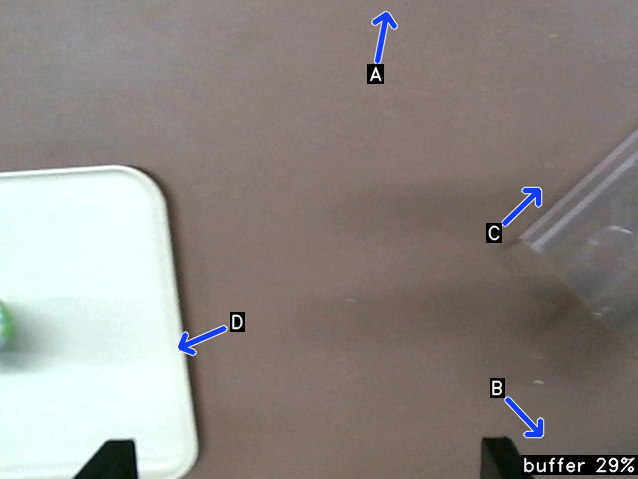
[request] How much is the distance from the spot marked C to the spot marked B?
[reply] About 0.214 m
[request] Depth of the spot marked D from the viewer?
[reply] About 0.480 m
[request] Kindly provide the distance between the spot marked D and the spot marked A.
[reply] About 0.304 m
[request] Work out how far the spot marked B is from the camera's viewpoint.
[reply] About 0.497 m
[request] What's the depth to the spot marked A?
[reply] About 0.422 m
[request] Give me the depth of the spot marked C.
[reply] About 0.449 m
